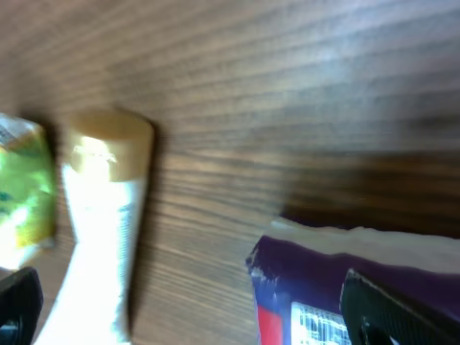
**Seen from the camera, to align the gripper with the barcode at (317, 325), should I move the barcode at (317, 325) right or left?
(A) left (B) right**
A

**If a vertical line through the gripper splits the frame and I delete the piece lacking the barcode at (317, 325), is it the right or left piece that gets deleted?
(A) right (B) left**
B

